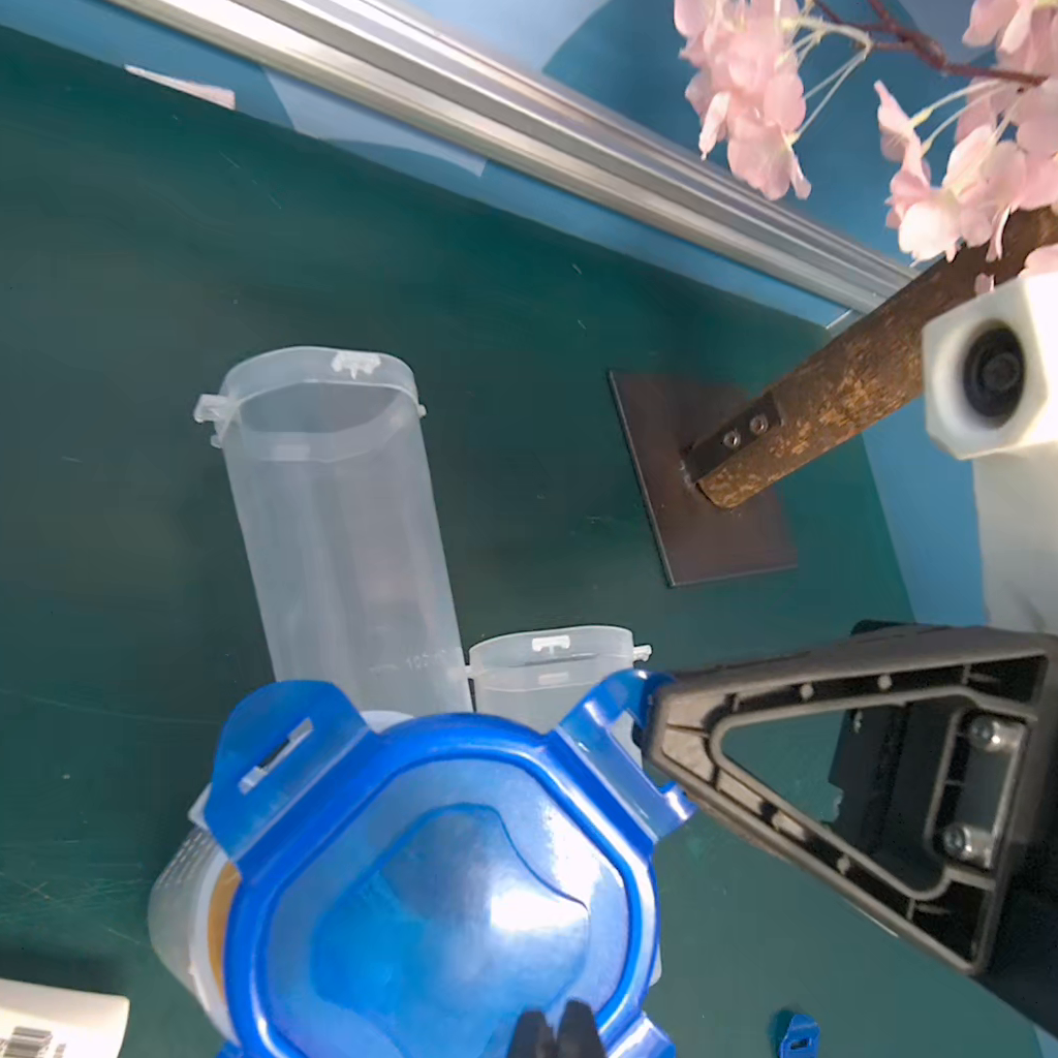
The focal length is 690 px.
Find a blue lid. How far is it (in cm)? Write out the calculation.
Position in the image: (438, 849)
Edges: (230, 926), (657, 912)
Span in the image = sqrt((657 - 230)**2 + (926 - 912)**2) = 427 px
Actual span ~ 7.7 cm
Depth = focal length * actual span / span in the image = 690 * 7.7 / 427 = 12.4 cm
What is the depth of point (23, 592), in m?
0.246
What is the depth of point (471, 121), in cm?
35.0
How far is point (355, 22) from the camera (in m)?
0.307
